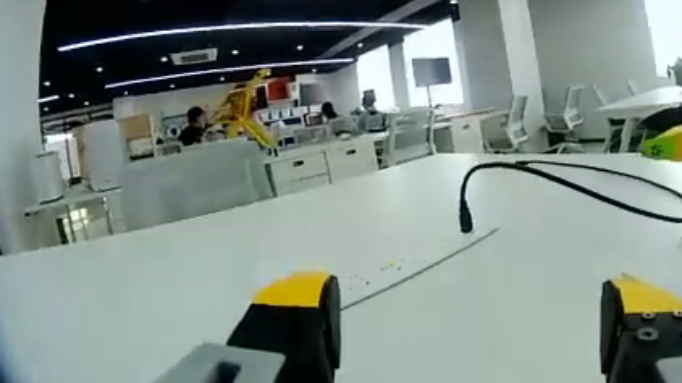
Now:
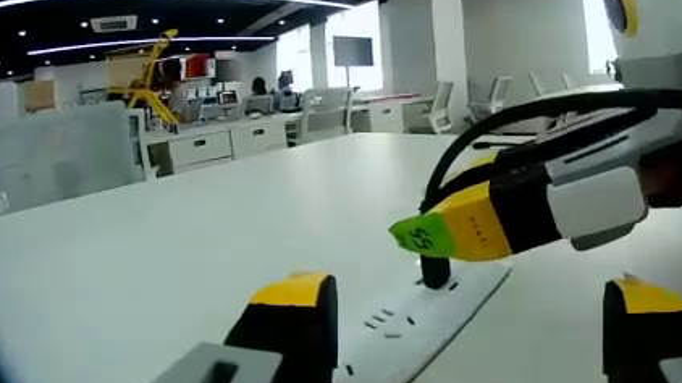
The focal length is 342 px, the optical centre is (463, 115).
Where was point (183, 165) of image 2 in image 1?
[285, 184]
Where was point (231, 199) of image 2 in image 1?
[358, 204]
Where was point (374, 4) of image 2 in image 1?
[447, 22]
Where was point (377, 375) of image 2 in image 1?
[437, 257]
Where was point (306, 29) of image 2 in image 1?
[384, 50]
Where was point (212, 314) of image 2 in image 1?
[368, 249]
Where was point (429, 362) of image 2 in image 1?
[456, 254]
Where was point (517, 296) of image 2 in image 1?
[498, 236]
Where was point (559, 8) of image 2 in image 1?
[623, 14]
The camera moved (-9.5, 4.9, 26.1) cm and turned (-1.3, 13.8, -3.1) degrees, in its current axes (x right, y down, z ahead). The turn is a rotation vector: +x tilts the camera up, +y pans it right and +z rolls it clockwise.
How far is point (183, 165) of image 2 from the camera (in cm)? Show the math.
In image 1: (285, 184)
Lens distortion: too large to triangulate
Depth ≈ 139.8 cm
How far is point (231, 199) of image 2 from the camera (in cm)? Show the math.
In image 1: (358, 204)
Lens distortion: too large to triangulate
Depth ≈ 34.8 cm
